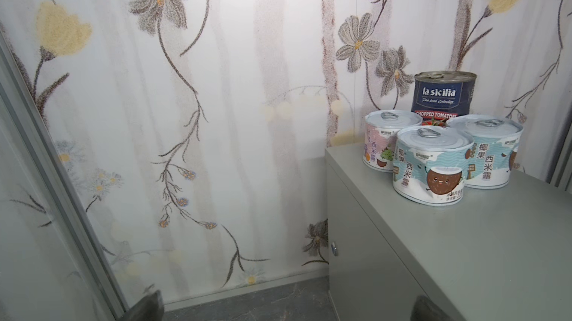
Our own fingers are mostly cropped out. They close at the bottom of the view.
Align with the pink can: left or right? Answer: Right
How far does the arm still need to advance before the fingertips are even with the pink can? Measure in centimetres. A rough figure will do. Answer: 26 cm
